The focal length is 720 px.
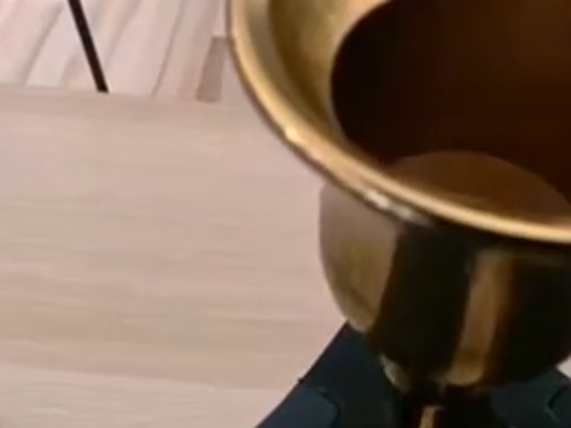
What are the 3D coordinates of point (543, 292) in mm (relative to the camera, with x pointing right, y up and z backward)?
(22, -7, -60)

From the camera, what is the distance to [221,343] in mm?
204

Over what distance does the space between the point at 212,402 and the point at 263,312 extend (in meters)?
0.030

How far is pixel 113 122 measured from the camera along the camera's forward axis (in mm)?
253

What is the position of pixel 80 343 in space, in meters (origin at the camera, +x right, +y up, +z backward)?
(-0.057, -0.036, -0.205)

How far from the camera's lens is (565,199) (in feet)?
0.263

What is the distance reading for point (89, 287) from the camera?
215 mm

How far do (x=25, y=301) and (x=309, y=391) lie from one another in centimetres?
15.9

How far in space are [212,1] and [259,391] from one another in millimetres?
391

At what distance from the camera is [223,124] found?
0.253 meters

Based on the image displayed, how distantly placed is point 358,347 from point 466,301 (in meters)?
0.026

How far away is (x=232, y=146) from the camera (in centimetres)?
24.7

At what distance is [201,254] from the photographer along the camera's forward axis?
0.726 feet

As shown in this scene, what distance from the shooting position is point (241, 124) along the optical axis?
25.3cm

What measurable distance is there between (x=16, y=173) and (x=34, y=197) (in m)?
0.012

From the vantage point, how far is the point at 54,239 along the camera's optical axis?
225mm

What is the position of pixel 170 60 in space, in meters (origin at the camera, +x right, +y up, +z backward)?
(-0.076, 0.103, -0.490)

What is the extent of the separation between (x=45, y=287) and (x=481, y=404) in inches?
6.61
